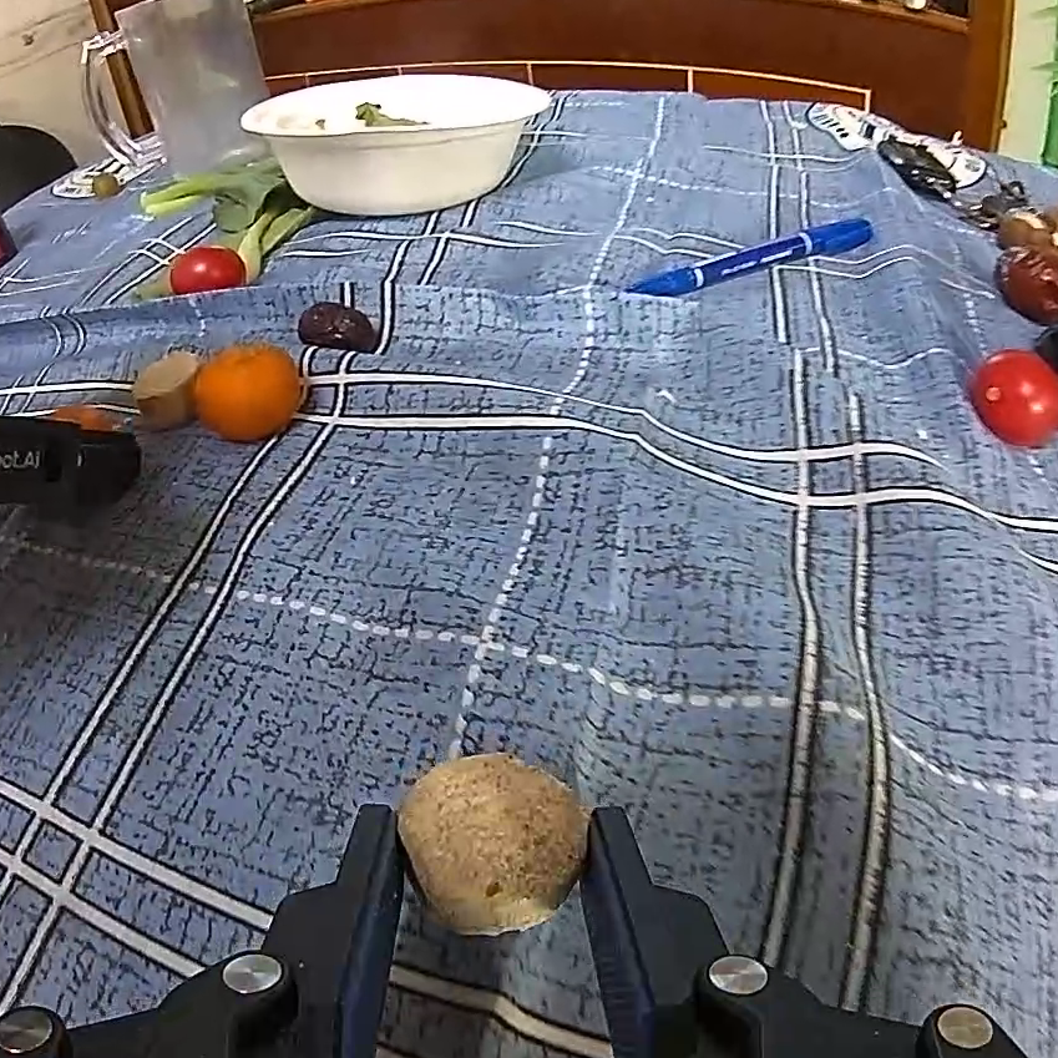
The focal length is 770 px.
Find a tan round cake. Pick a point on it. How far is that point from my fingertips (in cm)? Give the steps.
Where the fingertips would meet: at (489, 838), depth: about 12.9 cm
Tan round cake: at (492, 841), depth: about 10.6 cm
Forward = object depth - fingertip depth = 10.6 - 12.9 = -2.3 cm
Right of the fingertips: about 0.0 cm
Down from the fingertips: about -0.6 cm
Total distance = sqrt(forward^2 + right^2 + down^2) = sqrt((-2.3)^2 + 0.0^2 + (-0.6)^2) = 2.4 cm
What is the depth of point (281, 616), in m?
0.178
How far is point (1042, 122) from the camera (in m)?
0.582
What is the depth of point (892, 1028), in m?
0.069
